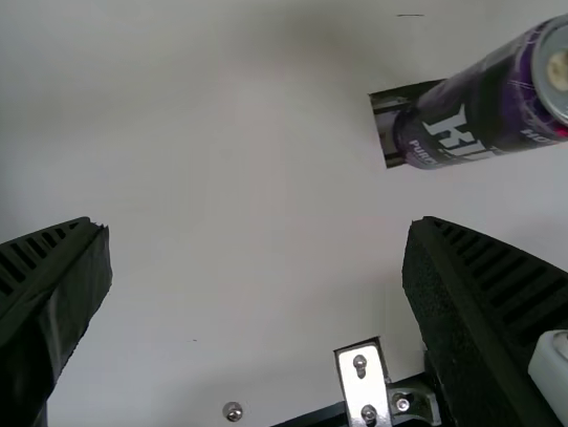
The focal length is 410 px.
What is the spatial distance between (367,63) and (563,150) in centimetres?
18.8

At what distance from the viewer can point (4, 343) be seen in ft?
0.233

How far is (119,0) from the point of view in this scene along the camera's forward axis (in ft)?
0.956

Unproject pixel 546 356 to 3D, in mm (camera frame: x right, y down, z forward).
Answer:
(41, 22, 65)

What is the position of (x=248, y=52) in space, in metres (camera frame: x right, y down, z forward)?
(-0.027, -0.122, 0.306)

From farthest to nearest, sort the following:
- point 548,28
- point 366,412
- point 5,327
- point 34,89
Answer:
point 366,412 > point 34,89 > point 548,28 > point 5,327

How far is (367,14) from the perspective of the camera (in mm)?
319

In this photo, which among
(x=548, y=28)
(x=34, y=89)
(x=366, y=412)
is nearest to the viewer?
(x=548, y=28)

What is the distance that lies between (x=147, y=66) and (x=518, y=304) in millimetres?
289

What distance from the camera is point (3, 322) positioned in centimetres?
7.5

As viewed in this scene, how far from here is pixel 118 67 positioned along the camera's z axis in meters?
0.293

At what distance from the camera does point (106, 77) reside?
29.1 cm

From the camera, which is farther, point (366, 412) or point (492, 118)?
point (366, 412)

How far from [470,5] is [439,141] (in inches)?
6.17

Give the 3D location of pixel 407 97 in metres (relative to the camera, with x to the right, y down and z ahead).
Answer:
(0.099, -0.094, 0.325)

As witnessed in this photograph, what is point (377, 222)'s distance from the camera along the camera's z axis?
323 mm

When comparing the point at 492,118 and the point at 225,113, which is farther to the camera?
the point at 225,113

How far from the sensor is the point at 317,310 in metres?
0.317

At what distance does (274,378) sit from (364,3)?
300mm

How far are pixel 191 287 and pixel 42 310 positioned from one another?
22.5 cm

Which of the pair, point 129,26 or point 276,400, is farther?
point 276,400

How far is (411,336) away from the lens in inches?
12.92

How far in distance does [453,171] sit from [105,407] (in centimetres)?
31.8
